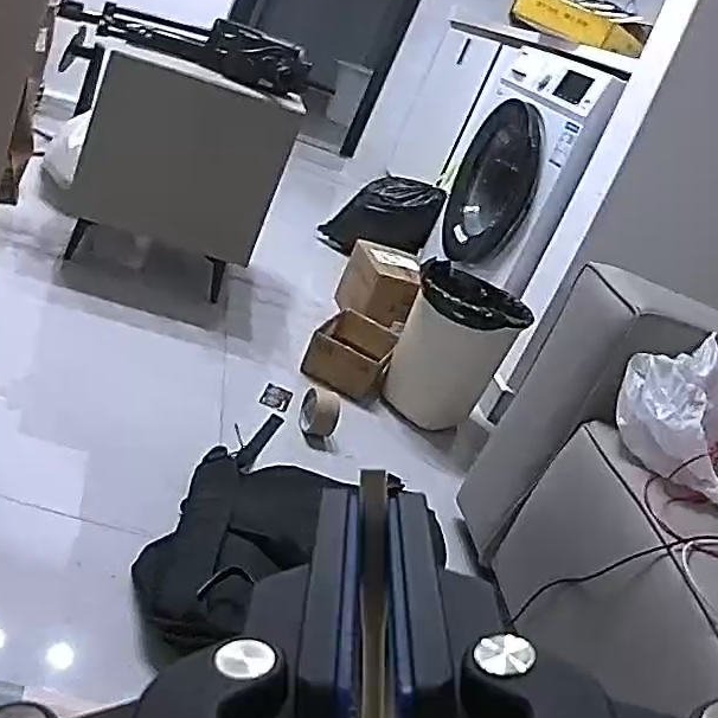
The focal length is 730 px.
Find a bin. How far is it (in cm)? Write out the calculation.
Location: (462, 328)
Edge pixels: (407, 420), (485, 280)
Span in pixels = √((485 - 407)² + (420 - 280)²) = 160 px
True span ≈ 33.7 cm
Distance = focal length × true span / span in pixels = 730 × 33.7 / 160 = 153.8 cm
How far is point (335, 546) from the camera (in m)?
0.101
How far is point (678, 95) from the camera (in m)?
1.377
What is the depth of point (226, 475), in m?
1.032
